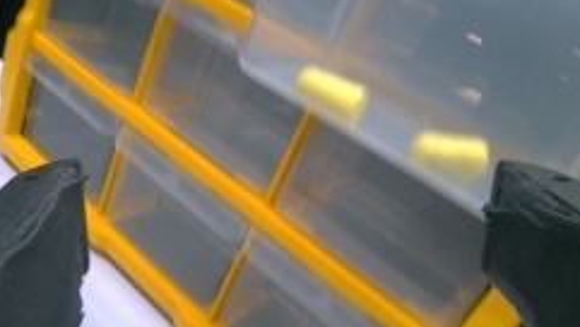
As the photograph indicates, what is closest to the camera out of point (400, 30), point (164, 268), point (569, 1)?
point (569, 1)

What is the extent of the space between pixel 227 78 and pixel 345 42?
0.097 meters

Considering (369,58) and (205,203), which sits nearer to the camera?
(369,58)

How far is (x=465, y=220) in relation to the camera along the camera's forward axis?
25.4 centimetres

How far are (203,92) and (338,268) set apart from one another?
13.3 centimetres

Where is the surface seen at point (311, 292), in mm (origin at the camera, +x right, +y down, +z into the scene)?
(11, 70, 290)

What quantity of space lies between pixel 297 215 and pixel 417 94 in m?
0.106

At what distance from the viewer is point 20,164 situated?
41.2 cm

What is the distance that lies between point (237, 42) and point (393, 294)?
0.527 ft

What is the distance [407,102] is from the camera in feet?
0.750

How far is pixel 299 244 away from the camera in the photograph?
29.3 cm

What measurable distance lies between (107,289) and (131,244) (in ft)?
0.117

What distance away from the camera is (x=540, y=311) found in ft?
0.298

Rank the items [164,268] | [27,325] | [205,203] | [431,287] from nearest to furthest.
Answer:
[27,325], [431,287], [205,203], [164,268]

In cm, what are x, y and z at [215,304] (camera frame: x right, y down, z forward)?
(-4.9, 9.1, 33.5)

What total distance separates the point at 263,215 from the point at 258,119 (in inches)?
2.20

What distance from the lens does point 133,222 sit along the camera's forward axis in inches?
14.50

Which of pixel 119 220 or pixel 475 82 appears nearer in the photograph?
pixel 475 82

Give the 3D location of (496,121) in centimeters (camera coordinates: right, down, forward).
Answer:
(8.1, -1.7, 21.4)

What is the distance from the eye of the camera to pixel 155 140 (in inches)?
13.35

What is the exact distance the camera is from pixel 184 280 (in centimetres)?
35.1

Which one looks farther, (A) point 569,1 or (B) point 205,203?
(B) point 205,203

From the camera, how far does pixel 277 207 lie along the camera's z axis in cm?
30.5
